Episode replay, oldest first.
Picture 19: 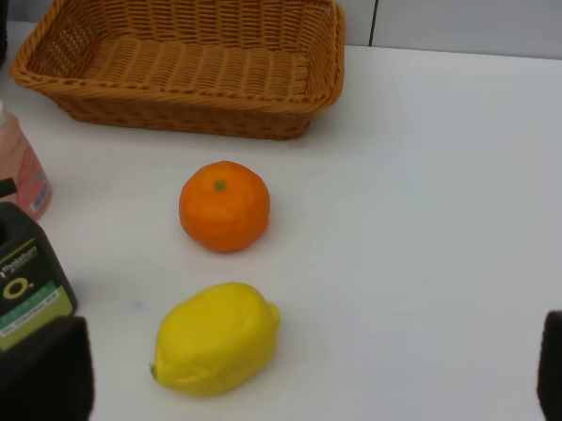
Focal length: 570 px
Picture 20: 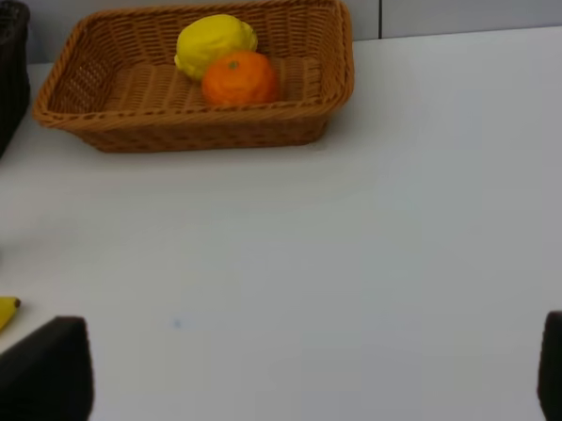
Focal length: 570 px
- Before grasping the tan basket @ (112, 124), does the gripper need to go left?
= yes
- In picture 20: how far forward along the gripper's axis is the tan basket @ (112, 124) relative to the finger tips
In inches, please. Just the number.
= 15.7
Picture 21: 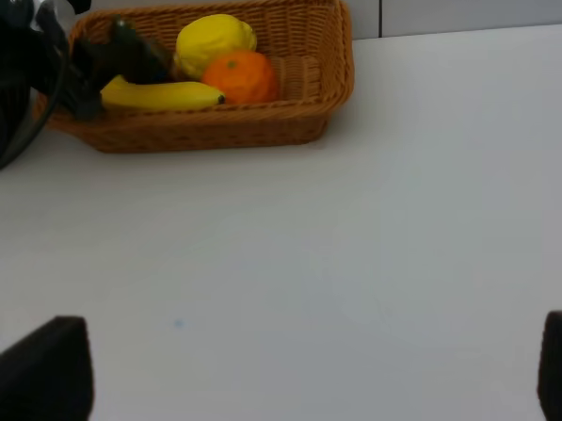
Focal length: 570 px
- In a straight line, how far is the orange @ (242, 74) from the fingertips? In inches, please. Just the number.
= 17.3
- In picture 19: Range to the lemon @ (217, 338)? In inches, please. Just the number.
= 14.0
